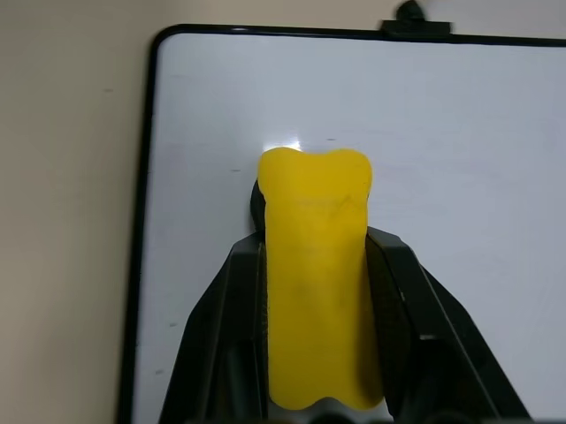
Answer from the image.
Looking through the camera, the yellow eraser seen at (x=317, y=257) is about 3.4 inches away.
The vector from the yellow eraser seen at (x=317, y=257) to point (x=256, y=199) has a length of 1.0 inches.
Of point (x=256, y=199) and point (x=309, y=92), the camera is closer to point (x=256, y=199).
